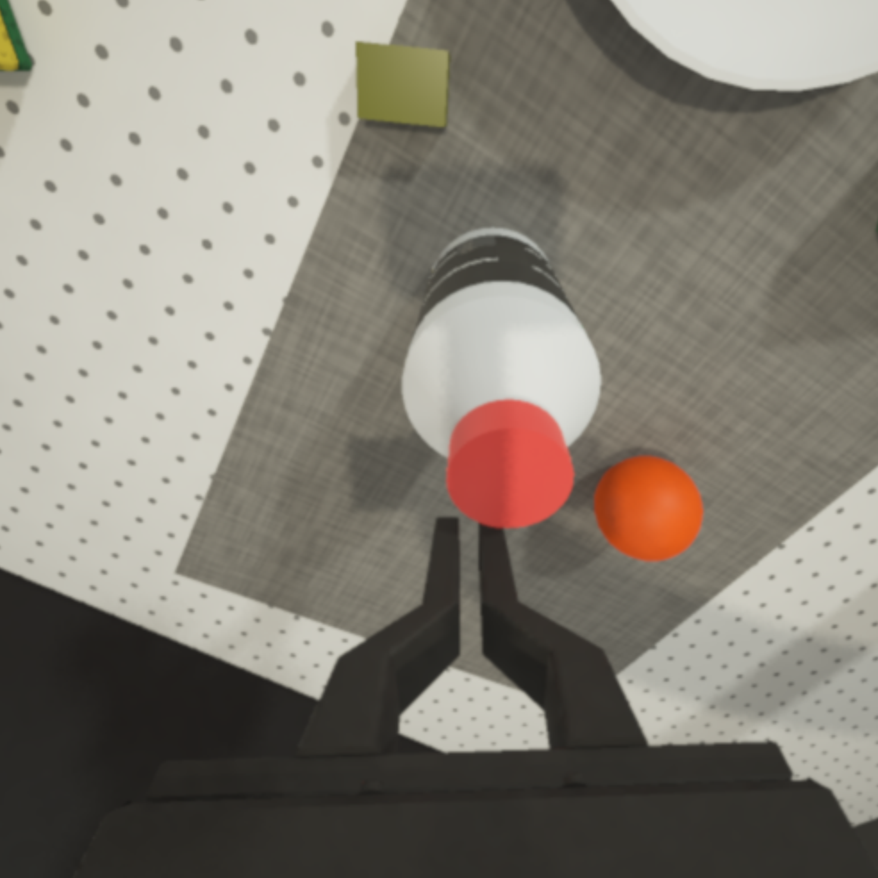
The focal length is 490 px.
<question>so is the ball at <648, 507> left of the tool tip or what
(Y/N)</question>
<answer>N.</answer>
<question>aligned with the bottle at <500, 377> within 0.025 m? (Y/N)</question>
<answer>N.</answer>
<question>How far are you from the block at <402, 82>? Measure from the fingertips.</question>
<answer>0.166 m.</answer>
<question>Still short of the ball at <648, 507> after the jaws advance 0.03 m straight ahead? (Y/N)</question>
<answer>Y.</answer>
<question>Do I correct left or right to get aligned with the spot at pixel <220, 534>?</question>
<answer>Left.</answer>
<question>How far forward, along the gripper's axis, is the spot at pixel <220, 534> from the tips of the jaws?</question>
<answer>0.136 m.</answer>
